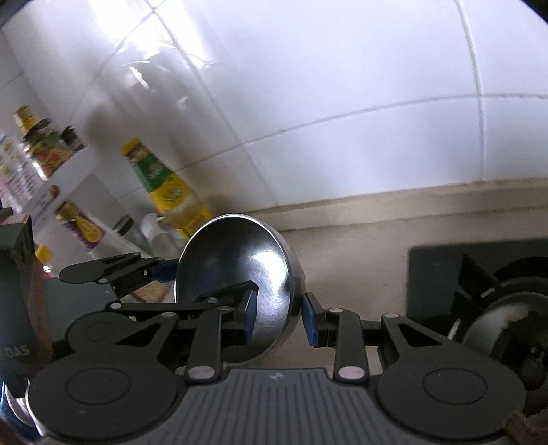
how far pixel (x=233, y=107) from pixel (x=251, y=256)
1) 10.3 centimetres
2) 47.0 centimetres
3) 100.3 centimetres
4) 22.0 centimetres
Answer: 4
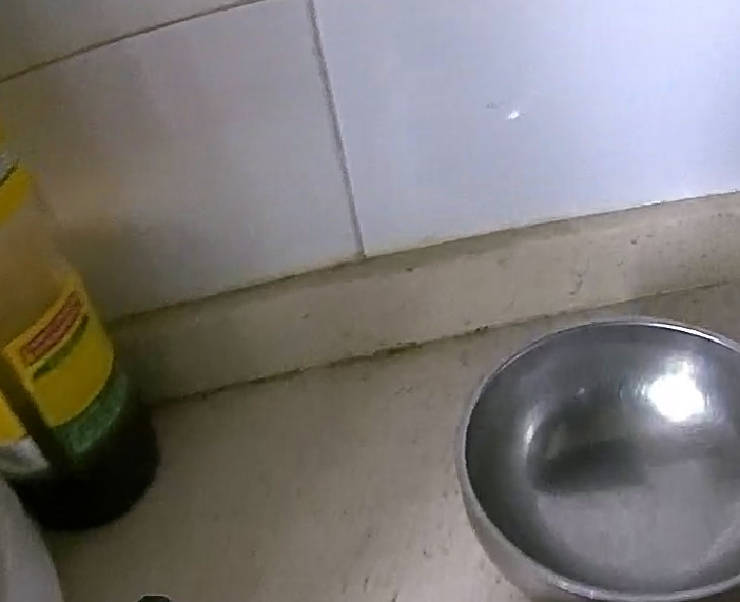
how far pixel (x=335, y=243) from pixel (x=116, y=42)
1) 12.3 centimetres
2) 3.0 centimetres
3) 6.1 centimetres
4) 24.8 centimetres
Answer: 1
